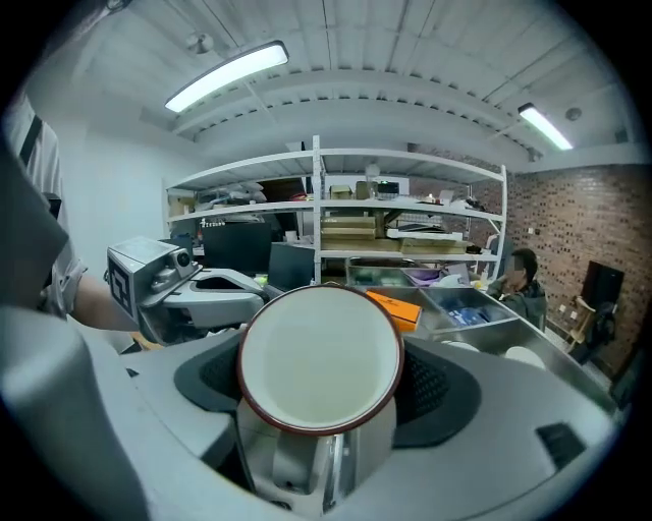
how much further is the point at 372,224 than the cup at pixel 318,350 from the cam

My estimate is 44.0 inches.

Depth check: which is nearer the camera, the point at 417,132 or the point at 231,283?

That would be the point at 231,283.

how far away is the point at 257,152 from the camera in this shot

Estimated at 76.1 inches.

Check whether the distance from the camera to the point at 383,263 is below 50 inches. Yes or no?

yes

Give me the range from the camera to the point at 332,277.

It's roughly 57.6 inches from the lens.

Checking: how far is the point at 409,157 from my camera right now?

Maybe 39.3 inches.

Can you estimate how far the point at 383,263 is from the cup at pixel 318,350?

Just about 36.3 inches.

